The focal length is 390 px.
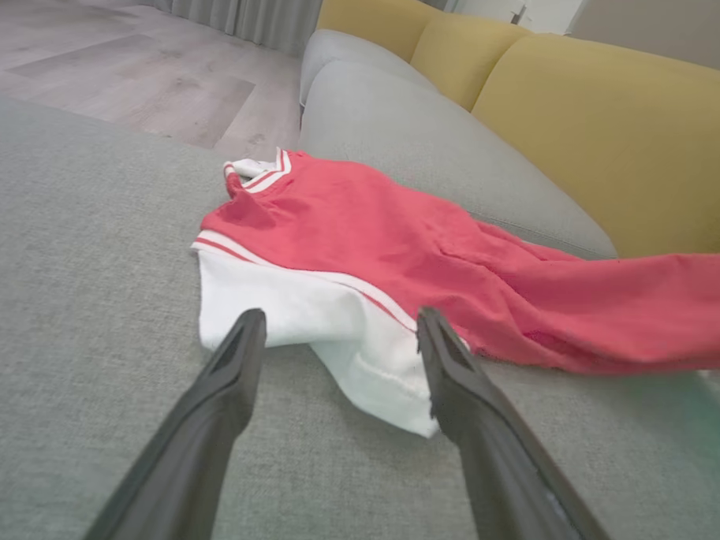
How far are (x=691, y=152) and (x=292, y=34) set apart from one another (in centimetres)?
326.0

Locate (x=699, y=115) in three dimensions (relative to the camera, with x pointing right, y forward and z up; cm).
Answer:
(60.4, 69.9, 27.5)

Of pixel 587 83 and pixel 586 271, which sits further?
pixel 587 83

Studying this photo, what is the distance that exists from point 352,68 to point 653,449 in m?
1.275

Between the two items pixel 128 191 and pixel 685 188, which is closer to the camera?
pixel 128 191

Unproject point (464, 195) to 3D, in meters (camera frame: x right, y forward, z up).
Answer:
(0.160, 0.606, 0.113)

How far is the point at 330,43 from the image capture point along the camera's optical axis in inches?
70.66

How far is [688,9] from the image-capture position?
1.131 meters

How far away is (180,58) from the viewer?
6.617 feet

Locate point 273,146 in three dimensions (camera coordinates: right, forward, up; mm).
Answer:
(-324, 1451, 463)

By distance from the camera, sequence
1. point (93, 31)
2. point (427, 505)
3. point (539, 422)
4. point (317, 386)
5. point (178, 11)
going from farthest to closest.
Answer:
point (178, 11) > point (93, 31) > point (539, 422) > point (317, 386) > point (427, 505)

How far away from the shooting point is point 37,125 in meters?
0.275

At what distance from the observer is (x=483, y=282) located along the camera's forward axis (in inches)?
8.66

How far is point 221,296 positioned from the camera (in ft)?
0.576

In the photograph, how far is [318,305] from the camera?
0.532ft

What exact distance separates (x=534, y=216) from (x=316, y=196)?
1.579ft

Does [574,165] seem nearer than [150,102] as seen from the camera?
Yes

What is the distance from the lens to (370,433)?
157 mm

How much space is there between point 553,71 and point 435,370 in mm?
1310

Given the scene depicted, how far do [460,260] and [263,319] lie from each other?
15.2cm

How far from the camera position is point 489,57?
60.26 inches

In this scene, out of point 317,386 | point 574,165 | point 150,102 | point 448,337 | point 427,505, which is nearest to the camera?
point 448,337

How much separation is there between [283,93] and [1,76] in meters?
1.267
